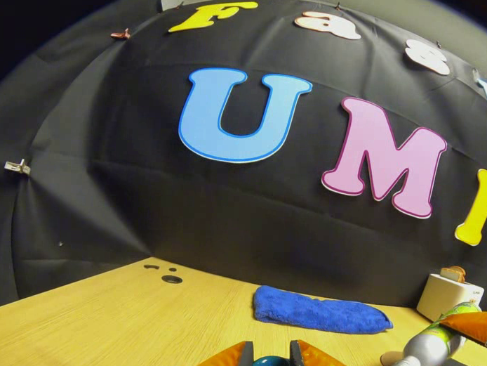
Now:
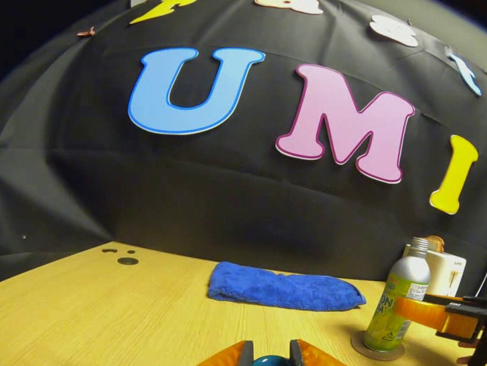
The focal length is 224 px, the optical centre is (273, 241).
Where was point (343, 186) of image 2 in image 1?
[378, 220]
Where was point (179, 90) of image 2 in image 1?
[230, 115]
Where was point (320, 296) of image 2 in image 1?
[353, 321]
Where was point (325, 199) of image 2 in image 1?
[362, 232]
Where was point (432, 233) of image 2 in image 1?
[455, 264]
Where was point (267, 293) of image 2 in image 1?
[308, 318]
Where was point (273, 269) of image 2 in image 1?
[310, 294]
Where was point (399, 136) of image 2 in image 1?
[432, 172]
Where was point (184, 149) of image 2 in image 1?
[233, 176]
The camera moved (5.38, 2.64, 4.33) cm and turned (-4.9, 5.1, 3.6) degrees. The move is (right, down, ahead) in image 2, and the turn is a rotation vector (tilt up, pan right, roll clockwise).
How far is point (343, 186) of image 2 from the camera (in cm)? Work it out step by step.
In image 1: (378, 220)
Lens distortion: too large to triangulate
Depth ~ 52.6 cm
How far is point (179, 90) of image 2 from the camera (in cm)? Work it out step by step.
In image 1: (230, 115)
Lens distortion: too large to triangulate
Depth ~ 39.4 cm
